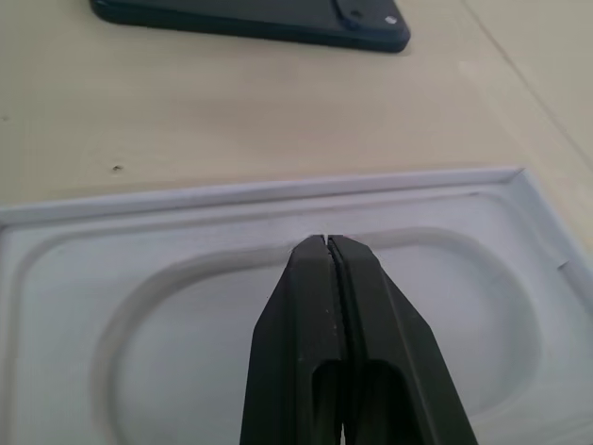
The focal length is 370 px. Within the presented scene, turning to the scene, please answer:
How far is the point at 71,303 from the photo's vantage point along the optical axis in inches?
3.74

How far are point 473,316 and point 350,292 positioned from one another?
0.249 ft

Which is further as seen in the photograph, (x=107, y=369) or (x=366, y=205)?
(x=366, y=205)

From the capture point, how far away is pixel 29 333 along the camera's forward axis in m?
0.091

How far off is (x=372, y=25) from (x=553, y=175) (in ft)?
0.391

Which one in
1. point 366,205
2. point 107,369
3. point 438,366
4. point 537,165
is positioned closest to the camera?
point 438,366

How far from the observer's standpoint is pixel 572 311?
12.9 cm

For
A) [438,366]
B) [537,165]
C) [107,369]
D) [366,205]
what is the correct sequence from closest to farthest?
[438,366], [107,369], [366,205], [537,165]

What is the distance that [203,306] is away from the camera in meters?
0.102

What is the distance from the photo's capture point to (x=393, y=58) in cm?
19.8

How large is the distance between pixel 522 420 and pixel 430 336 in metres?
0.065

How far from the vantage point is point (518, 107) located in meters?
0.211

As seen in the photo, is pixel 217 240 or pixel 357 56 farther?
pixel 357 56

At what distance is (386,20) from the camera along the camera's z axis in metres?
0.197

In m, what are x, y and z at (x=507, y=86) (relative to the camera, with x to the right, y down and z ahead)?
(0.125, -0.081, 0.219)

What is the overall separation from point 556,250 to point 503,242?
20 mm

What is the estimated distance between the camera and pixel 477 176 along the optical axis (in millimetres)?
148

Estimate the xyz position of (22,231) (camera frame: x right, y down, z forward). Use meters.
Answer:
(-0.074, 0.002, 0.099)

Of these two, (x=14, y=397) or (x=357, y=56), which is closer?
(x=14, y=397)

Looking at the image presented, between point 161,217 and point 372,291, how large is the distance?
69 mm

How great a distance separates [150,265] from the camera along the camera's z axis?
102mm

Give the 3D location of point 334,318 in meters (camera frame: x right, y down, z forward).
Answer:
(0.006, 0.016, 0.064)

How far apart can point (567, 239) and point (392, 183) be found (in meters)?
0.069
